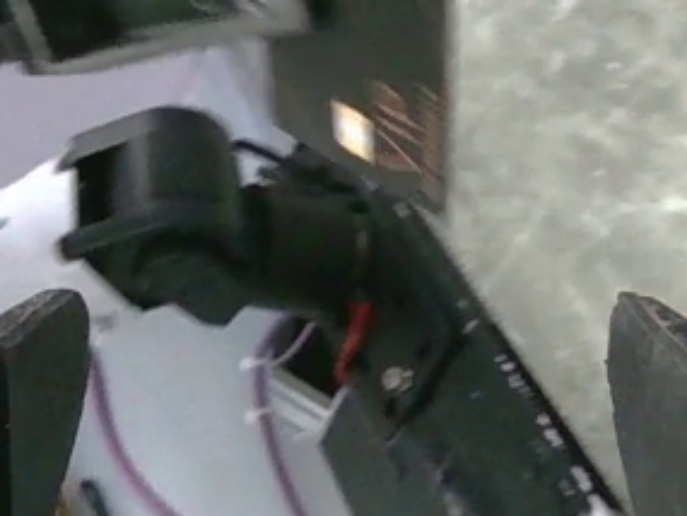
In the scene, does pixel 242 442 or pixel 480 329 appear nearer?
pixel 480 329

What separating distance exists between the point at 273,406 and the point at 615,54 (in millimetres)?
286

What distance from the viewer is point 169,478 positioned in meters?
0.71

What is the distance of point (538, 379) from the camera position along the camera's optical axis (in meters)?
0.43

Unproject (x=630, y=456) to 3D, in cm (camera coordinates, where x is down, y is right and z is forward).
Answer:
(2.5, 3.7, 13.4)

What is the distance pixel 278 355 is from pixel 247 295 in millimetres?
116

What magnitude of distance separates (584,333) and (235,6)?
243mm

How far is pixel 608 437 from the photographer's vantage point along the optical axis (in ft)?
1.29

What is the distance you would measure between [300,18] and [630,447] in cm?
10.9

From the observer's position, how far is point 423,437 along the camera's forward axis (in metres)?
0.48

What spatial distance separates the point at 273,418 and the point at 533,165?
22.9 cm

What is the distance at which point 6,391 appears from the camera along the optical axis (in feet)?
0.39

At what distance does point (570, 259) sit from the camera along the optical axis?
1.390ft

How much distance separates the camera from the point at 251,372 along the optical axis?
632 millimetres

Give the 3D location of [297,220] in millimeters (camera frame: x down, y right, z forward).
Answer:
(-19, -22, 511)

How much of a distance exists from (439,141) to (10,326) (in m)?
0.10

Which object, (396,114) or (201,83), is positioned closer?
(396,114)

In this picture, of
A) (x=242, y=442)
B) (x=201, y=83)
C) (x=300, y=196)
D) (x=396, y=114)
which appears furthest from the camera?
(x=201, y=83)

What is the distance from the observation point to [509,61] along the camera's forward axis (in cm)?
47.7

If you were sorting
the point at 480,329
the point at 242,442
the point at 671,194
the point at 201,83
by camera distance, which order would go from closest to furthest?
the point at 671,194 < the point at 480,329 < the point at 242,442 < the point at 201,83

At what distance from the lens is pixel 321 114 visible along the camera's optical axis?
0.22 metres

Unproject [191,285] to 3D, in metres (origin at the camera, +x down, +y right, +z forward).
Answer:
(0.011, -0.067, 0.469)
